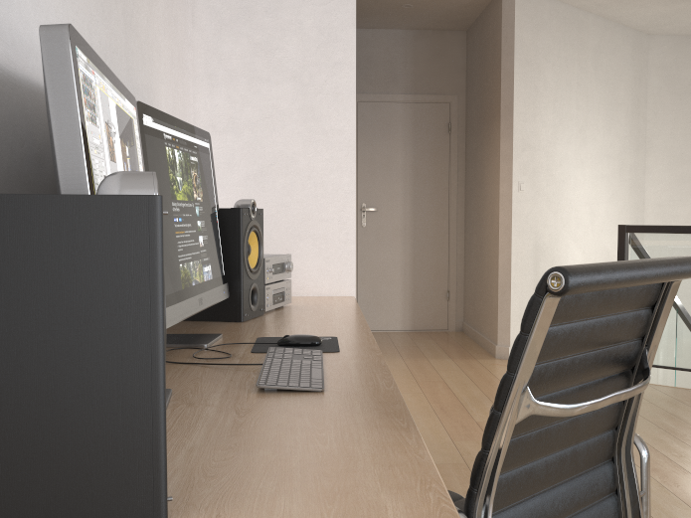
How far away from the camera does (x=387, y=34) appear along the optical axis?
7853 mm

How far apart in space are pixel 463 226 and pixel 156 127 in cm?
623

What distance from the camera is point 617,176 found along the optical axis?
759cm

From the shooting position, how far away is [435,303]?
26.2 ft

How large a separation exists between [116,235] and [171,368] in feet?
3.19

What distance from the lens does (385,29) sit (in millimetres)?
7851

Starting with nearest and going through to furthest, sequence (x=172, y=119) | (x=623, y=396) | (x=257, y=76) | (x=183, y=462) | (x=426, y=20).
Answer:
1. (x=183, y=462)
2. (x=623, y=396)
3. (x=172, y=119)
4. (x=257, y=76)
5. (x=426, y=20)

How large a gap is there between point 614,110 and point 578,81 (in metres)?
0.69

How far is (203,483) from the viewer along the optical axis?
1.02 m

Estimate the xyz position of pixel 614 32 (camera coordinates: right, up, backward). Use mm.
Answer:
(2289, 1925, -7437)

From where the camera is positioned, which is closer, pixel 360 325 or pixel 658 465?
pixel 360 325

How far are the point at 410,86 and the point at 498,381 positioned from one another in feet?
10.8

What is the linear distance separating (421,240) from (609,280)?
22.2 feet

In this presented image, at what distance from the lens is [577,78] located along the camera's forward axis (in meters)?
6.99

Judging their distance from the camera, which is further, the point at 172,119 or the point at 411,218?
the point at 411,218

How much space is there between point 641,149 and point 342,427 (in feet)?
23.8

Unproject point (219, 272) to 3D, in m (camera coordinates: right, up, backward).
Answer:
(-0.34, -0.04, -2.40)

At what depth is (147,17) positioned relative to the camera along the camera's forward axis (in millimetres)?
2414

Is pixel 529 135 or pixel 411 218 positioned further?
pixel 411 218

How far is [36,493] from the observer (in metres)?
0.84

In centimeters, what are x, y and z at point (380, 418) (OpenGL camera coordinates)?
(5, -24, -134)

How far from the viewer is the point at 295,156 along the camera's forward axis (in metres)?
3.32

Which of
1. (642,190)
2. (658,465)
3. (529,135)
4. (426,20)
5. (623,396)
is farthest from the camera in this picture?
(642,190)
